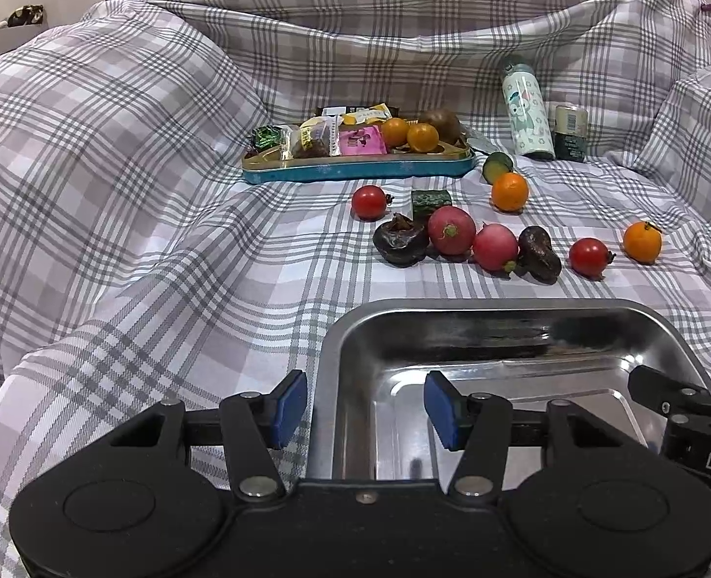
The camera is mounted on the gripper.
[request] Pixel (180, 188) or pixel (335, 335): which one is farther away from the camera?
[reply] pixel (180, 188)
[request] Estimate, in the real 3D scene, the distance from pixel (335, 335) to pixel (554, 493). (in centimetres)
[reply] 17.1 cm
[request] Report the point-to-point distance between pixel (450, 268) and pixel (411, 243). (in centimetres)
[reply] 3.7 cm
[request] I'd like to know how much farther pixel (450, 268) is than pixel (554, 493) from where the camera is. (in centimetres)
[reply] 23.0 cm
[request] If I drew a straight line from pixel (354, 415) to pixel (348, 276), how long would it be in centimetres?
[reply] 12.2 cm
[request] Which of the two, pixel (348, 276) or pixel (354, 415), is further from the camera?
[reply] pixel (348, 276)
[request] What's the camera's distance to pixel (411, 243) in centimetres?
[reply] 27.8 cm
